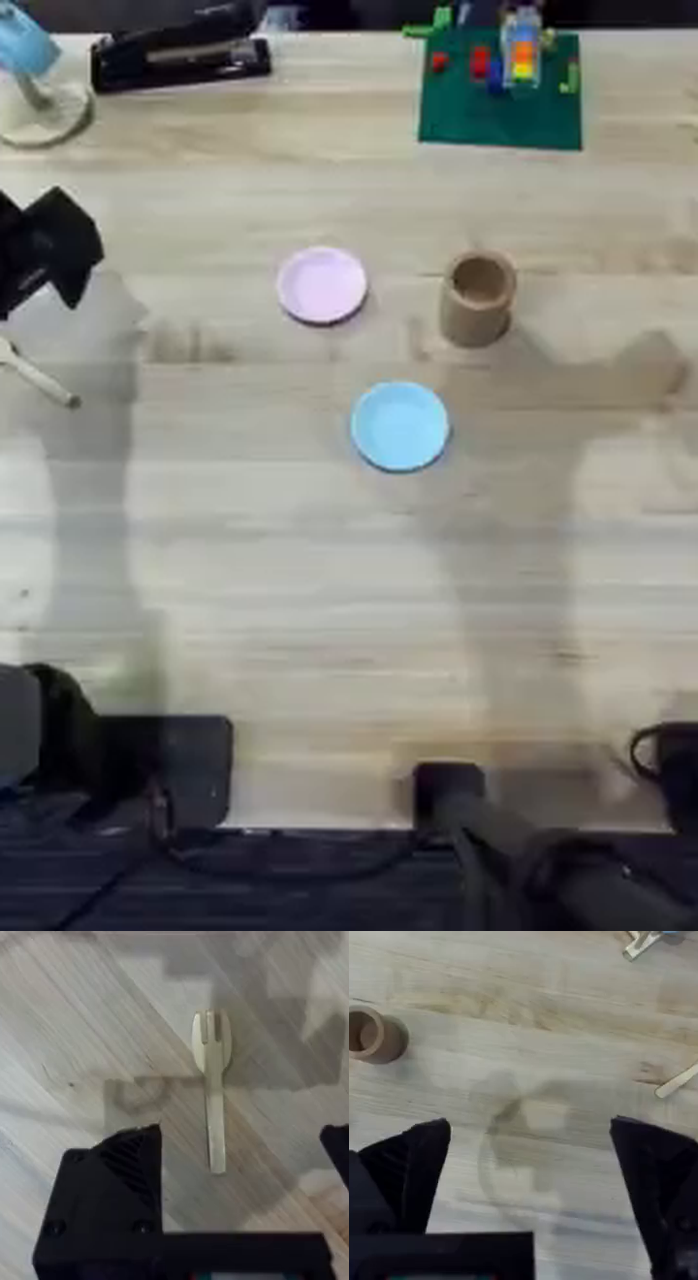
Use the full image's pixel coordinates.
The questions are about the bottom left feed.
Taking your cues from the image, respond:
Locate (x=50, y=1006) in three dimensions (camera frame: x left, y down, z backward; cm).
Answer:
(7.8, -6.2, -21.8)

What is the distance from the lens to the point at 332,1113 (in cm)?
24.6

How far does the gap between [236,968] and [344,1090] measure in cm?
10.9

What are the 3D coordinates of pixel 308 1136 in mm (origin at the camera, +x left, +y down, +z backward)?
(-94, 22, -251)

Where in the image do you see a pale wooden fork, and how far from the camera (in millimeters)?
(213,1087), 236 millimeters

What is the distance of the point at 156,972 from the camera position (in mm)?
213

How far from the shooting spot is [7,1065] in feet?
0.75

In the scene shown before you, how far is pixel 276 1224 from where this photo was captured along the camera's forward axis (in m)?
0.28

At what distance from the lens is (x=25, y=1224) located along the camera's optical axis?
0.27 m

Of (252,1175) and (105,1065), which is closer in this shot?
(105,1065)

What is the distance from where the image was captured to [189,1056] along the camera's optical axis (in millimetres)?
230

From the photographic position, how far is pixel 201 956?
21.0 cm

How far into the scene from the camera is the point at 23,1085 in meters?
0.23

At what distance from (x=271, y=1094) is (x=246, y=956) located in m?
0.09

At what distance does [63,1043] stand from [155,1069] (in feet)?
0.20

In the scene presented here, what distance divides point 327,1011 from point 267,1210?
5.84 inches

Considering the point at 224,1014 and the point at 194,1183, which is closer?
the point at 224,1014

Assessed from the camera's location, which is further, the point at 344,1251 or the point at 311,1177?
the point at 344,1251
